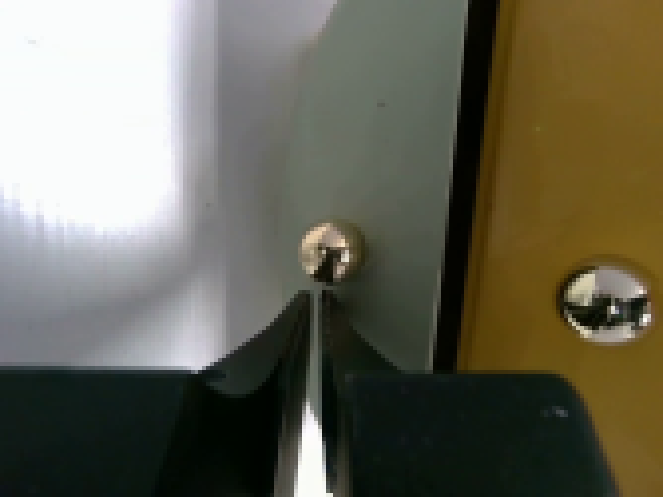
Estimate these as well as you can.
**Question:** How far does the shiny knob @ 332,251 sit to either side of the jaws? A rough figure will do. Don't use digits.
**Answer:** right: six millimetres

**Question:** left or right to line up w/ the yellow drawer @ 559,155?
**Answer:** right

